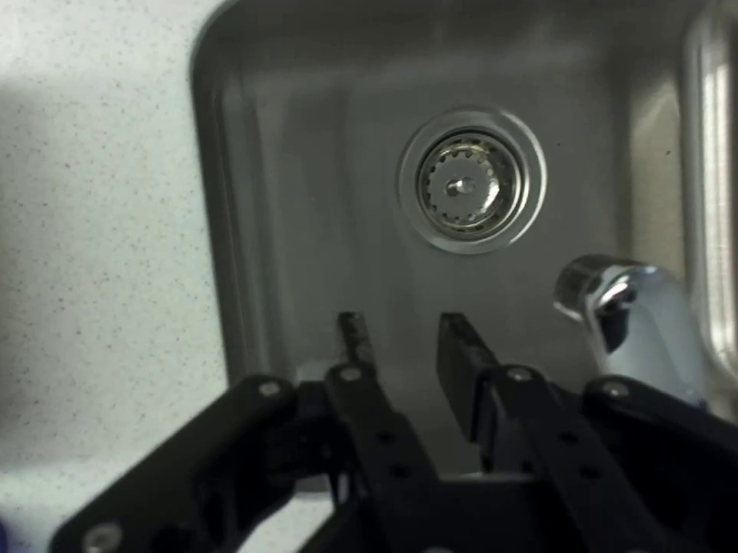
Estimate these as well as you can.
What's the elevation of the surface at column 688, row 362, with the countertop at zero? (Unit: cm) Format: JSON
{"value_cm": 14.5}
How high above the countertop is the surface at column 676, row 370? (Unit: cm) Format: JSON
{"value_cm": 14.6}
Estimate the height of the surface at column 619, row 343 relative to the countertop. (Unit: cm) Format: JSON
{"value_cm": 14.4}
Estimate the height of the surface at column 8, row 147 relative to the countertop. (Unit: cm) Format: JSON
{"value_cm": 0.0}
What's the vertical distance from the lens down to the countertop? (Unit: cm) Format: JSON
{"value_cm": 29.2}
